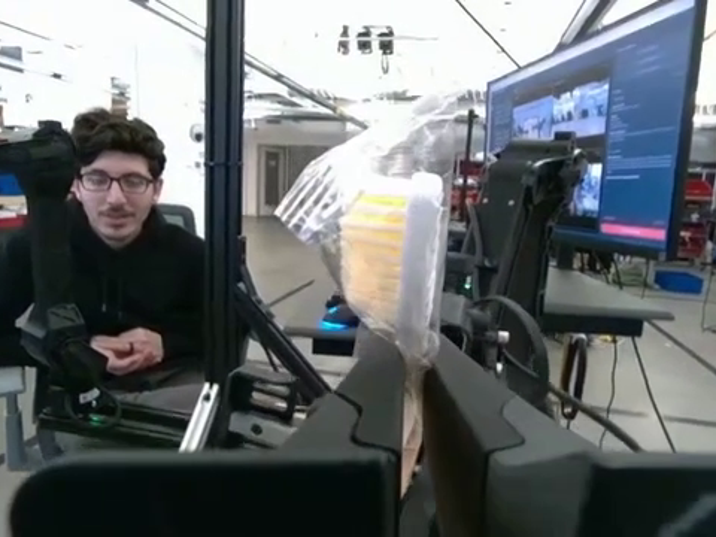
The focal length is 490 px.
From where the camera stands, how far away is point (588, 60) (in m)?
0.936

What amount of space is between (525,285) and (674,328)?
4.778 m

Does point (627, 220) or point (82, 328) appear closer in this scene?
point (82, 328)

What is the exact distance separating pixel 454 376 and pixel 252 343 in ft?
1.950

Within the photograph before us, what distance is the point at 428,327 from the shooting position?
0.089 m

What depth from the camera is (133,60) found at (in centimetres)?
422.9

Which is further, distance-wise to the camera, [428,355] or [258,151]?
[258,151]

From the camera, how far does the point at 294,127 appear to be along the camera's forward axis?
489.8cm

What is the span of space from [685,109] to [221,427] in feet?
2.674

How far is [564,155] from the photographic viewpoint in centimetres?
46.1

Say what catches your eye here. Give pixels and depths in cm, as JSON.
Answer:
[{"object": "seated person", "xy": [111, 255], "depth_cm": 98.3}]

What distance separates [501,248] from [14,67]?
524.4 centimetres

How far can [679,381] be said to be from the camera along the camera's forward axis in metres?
3.231

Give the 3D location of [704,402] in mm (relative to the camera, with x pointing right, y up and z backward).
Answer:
(2136, -822, -2936)

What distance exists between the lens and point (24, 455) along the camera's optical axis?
1.254 meters

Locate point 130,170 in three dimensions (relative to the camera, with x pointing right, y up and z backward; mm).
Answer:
(-436, 187, -935)

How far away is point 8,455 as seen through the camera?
122.2cm

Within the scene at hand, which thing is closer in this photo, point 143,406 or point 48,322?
point 48,322
